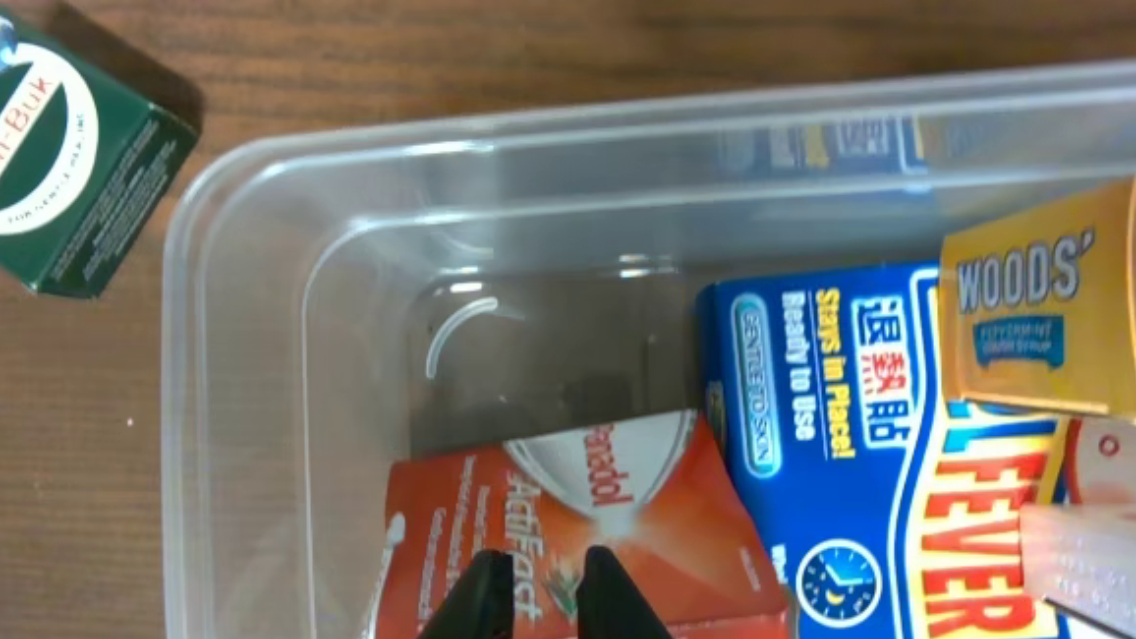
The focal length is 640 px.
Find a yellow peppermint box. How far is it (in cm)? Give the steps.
Position in the image: (1046, 272)
Edge pixels: (1045, 205), (1045, 407)
Span in the image = 407 - 205 = 202 px
True span: about 3.9 cm
Depth = focal length * true span / span in the image = 640 * 3.9 / 202 = 12.4 cm
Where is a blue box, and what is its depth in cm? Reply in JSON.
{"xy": [889, 474], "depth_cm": 15.7}
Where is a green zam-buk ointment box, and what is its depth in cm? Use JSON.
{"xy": [42, 154], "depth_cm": 18.2}
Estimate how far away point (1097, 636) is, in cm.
15.2
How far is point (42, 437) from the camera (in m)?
0.207
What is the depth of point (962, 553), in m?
0.156
